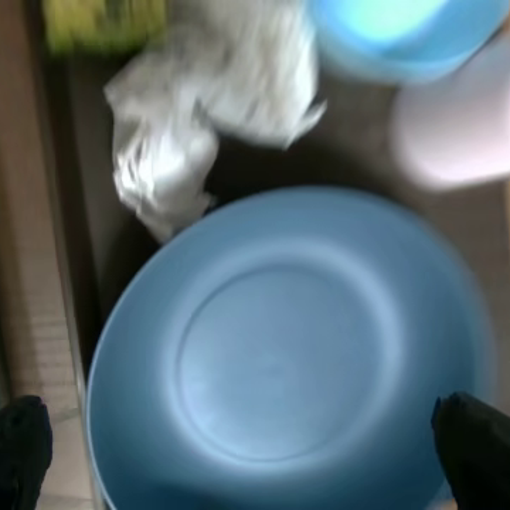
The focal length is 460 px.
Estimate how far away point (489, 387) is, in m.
0.296
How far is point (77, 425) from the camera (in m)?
0.244
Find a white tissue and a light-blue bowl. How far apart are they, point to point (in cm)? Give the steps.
White tissue: at (228, 78), depth ≈ 20.9 cm
Light-blue bowl: at (421, 48), depth ≈ 21.4 cm
Difference across the image ≈ 9.1 cm
Depth difference = 21.4 − 20.9 = 0.5 cm
Distance = √(difference across the image² + depth difference²) = √(9.1² + 0.5²) = 9.1 cm
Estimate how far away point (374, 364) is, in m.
0.274
